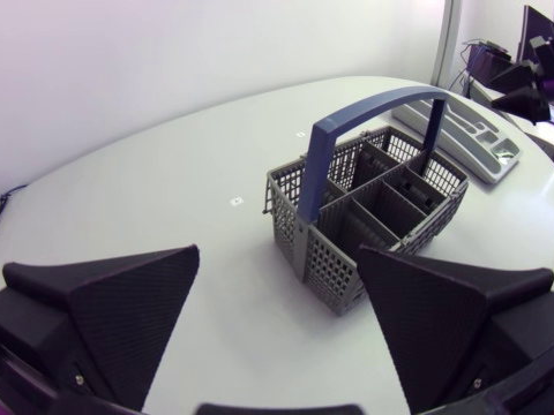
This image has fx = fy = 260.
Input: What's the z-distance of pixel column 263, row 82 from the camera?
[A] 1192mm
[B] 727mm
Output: [B] 727mm
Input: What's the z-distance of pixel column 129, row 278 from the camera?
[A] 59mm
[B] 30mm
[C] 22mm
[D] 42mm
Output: [A] 59mm
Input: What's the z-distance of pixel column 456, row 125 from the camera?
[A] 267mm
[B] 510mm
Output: [B] 510mm
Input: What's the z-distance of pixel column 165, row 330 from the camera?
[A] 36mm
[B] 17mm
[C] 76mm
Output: [C] 76mm
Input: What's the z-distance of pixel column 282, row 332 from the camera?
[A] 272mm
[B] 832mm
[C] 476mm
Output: [A] 272mm
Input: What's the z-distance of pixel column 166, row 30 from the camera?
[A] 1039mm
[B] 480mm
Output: [B] 480mm
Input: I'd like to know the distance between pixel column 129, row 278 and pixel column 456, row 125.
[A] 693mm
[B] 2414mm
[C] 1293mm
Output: [A] 693mm
